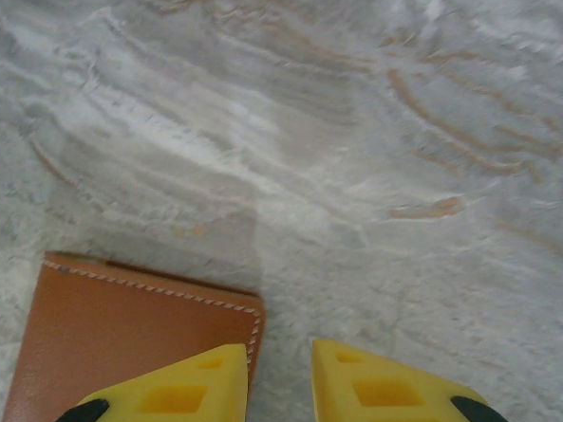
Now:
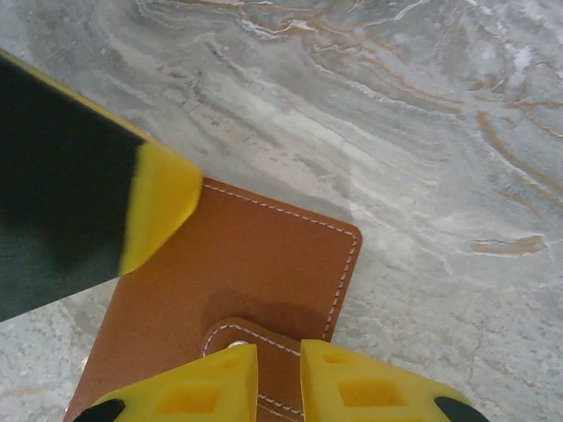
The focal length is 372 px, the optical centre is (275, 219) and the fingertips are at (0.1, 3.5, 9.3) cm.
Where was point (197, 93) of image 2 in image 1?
[96, 73]
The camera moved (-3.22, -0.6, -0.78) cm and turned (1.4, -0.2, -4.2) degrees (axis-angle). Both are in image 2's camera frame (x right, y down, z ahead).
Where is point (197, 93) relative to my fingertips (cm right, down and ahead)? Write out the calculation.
Same point in image 1: (96, 73)
Lens distortion: small
Corrected for the turn = (96, 73) rotated by (-1.4, 0.2, 4.2) degrees = (110, 71)
Parallax in x = 110 - 197 = -87 px
Pixels from centre = 110 - 275 = -165 px
Depth = (focal length × move right - pixels from centre × move ahead) / parallax = (372 × (-3.22) - (-165) × (-0.78)) / (-87) = (-1197.84 - 128.7) / (-87) = -1326.54 / (-87) = 15.2 cm
Right of the camera = (x - centre x) × depth / focal length = (197 - 275) × 15.2 / 372 = -3.2 cm
Down from the camera = (y - centre y) × depth / focal length = (93 - 219) × 15.2 / 372 = -5.1 cm
From the fingertips = (right, down, depth) - fingertips = (-3.2, -5.1, 15.2) - (0.1, 3.5, 9.3) = (-3.3, -8.6, 5.9) cm
Between the fingers? no
